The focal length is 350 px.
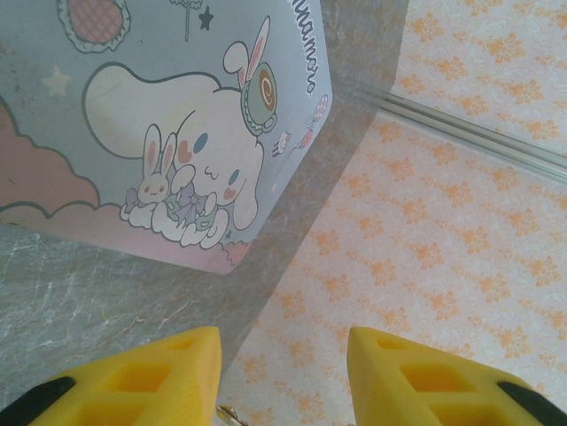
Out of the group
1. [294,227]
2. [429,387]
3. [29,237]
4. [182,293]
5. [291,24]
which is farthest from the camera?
[294,227]

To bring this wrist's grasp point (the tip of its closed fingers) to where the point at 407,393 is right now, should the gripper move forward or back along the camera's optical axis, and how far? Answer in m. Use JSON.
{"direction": "back", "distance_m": 0.034}

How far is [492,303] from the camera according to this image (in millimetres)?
625

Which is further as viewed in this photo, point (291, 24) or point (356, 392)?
point (291, 24)

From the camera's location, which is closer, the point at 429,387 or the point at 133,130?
the point at 429,387

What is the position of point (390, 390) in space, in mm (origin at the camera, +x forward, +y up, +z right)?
(61, -31, 20)

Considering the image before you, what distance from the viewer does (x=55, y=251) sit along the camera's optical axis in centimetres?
18.4

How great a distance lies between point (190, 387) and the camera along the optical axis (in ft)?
0.222

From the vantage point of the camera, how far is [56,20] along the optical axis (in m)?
0.067

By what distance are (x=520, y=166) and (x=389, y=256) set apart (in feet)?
1.036

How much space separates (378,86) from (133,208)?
23.77 inches

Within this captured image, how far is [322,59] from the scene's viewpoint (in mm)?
179

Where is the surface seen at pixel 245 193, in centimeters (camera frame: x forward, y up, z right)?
(17.4, 1.0, -1.7)

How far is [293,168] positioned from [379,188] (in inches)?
21.80

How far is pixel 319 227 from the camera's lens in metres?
0.723

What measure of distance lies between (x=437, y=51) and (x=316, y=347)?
1.872 ft

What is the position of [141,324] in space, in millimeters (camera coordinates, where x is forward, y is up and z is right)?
(295, -94, -118)

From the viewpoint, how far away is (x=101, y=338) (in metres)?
0.255

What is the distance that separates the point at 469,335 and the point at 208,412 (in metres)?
0.662

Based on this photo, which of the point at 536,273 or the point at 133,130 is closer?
the point at 133,130

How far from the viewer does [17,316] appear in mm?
182

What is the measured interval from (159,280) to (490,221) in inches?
25.04

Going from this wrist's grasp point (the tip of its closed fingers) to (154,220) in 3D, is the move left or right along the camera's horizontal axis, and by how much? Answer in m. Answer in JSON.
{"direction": "left", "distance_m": 0.045}

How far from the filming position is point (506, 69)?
1.844 ft

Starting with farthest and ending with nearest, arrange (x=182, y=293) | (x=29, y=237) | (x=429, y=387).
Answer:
(x=182, y=293) > (x=29, y=237) > (x=429, y=387)

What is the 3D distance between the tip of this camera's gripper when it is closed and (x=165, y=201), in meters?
0.063

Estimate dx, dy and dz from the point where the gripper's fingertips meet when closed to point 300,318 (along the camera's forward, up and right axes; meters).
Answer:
(0.572, -0.164, 0.040)
